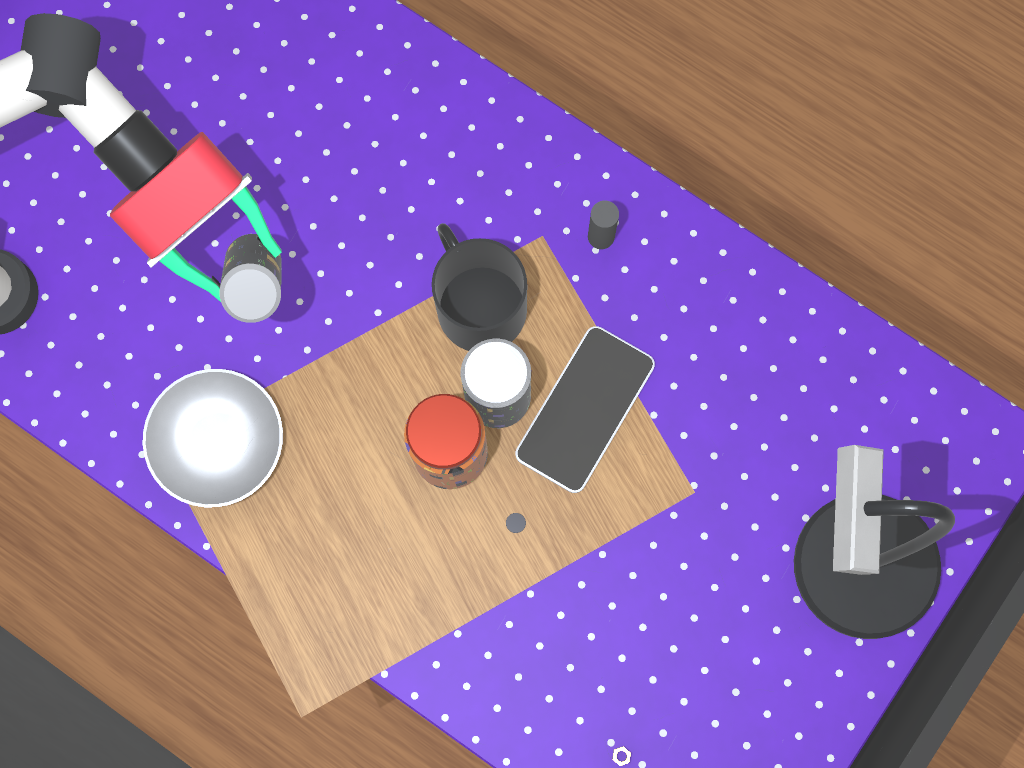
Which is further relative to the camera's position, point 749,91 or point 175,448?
point 749,91

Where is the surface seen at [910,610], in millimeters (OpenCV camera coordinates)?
(385, 219, 1488)

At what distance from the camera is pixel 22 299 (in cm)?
153.9

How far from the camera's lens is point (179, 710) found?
2365 mm

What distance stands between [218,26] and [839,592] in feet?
2.846

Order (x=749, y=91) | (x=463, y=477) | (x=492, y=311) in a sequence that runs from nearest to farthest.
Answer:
1. (x=463, y=477)
2. (x=492, y=311)
3. (x=749, y=91)

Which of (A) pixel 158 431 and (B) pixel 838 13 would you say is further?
(B) pixel 838 13

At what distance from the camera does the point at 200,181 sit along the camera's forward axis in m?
1.341

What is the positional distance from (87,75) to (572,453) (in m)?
0.580

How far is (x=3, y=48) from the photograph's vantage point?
162.8 cm

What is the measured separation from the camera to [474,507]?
60.17 inches

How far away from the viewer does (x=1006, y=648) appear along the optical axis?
2374 mm

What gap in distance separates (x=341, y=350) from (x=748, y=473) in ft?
1.403

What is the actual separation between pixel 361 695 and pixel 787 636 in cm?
102.7

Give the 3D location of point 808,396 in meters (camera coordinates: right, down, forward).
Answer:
(0.298, 0.013, 1.548)

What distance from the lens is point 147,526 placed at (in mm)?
2421

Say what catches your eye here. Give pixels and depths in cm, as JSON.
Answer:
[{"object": "mug", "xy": [478, 290], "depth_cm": 156.8}, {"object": "cylinder", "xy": [603, 224], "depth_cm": 150.7}]

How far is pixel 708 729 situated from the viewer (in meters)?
1.485
